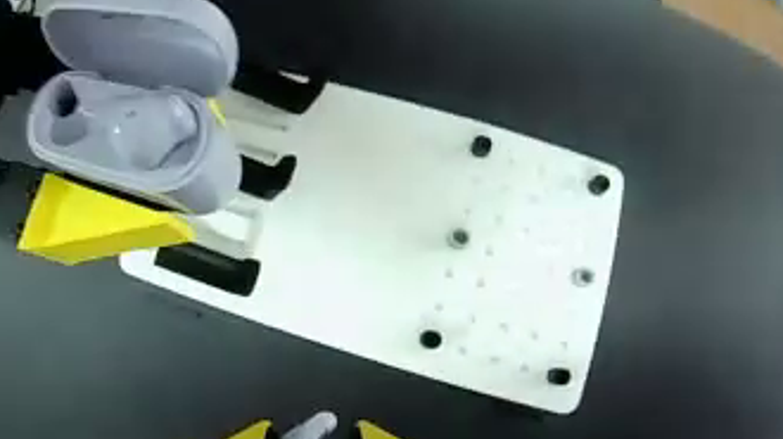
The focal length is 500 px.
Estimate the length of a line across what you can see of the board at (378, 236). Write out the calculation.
Physical span ≈ 15.9 cm
Endpoints: (344, 350), (419, 105)
Span in pixels = √((419 - 344)² + (350 - 105)²) = 256 px
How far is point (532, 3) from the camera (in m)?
0.327
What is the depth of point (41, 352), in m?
0.307
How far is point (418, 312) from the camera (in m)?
0.282
